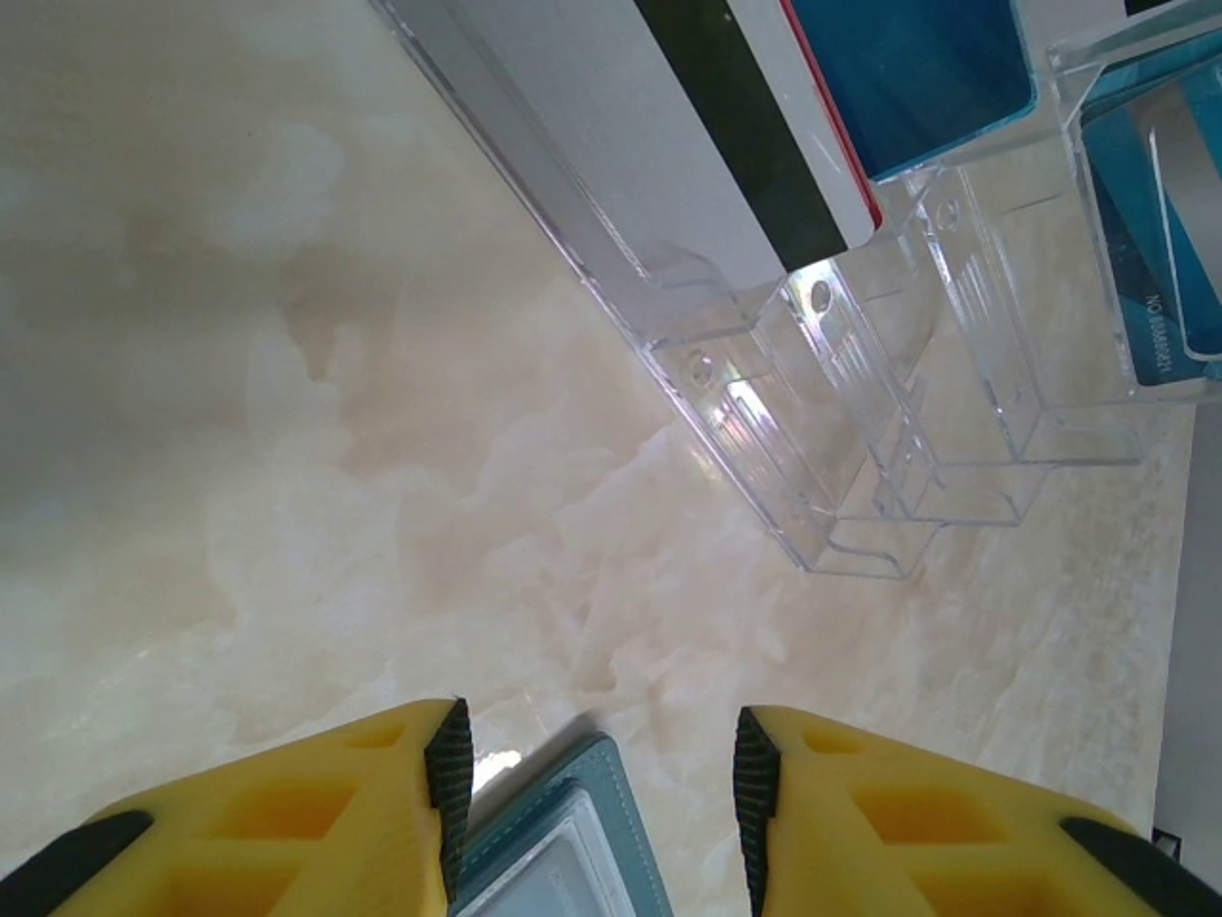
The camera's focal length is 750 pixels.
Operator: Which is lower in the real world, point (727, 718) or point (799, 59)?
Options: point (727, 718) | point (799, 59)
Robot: point (727, 718)
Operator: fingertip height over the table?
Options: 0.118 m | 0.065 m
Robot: 0.065 m
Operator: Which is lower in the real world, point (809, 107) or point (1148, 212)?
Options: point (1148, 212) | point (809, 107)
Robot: point (809, 107)
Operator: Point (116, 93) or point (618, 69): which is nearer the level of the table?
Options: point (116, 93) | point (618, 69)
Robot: point (116, 93)
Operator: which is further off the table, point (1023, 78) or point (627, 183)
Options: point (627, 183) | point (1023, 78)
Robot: point (1023, 78)
